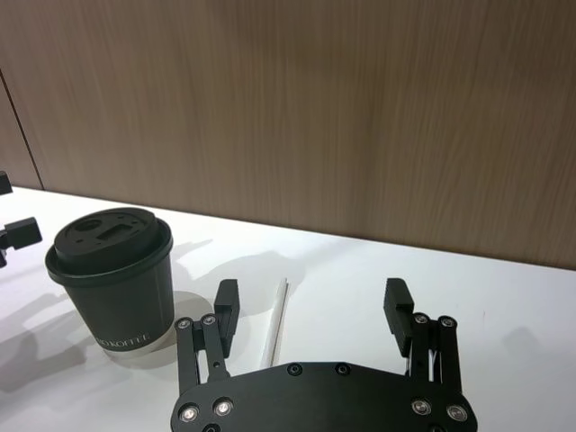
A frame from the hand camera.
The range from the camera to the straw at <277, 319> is 32.7 centimeters.
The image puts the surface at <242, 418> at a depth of 10.1 centimeters.
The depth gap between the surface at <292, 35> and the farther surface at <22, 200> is 22.2 centimeters.
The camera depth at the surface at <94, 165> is 54.7 centimeters.
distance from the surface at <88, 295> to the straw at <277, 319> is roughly 15.8 centimeters
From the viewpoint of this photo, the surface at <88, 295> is 24.4 centimeters away.
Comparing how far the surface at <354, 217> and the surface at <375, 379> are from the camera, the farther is the surface at <354, 217>.
